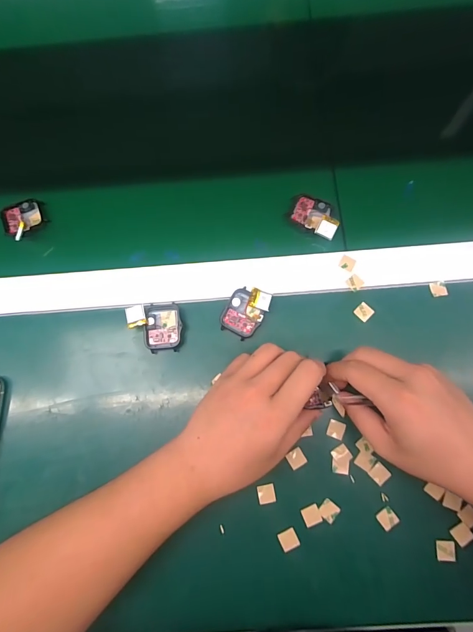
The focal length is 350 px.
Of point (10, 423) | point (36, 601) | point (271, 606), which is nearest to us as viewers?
point (36, 601)

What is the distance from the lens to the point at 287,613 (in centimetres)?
31.0

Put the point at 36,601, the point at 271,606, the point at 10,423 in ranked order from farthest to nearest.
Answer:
the point at 10,423
the point at 271,606
the point at 36,601

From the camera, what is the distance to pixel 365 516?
31.9 cm

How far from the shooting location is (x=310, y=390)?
0.267 metres

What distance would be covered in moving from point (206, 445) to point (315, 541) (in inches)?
5.68

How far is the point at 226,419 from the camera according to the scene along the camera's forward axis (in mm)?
273

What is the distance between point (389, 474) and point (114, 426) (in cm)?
26.2

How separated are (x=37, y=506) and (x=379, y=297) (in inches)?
15.22

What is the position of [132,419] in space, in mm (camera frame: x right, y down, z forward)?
(-101, 101, 343)

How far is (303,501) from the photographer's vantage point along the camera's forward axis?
32.4 cm

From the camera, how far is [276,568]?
31.6 centimetres

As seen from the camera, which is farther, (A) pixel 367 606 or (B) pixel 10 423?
(B) pixel 10 423

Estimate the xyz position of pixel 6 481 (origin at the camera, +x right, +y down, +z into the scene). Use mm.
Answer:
(-223, 160, 341)

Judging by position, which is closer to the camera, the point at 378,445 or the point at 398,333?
the point at 378,445

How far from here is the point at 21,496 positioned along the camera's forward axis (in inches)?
13.22

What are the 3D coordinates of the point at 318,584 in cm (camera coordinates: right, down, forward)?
(7.3, 23.8, 31.3)

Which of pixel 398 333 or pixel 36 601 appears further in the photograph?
pixel 398 333

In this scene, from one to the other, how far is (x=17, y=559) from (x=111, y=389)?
14.5 centimetres

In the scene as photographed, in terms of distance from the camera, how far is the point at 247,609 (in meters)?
0.313

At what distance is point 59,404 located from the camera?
1.144 feet

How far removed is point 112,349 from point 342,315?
235 millimetres

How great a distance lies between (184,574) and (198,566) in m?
0.014
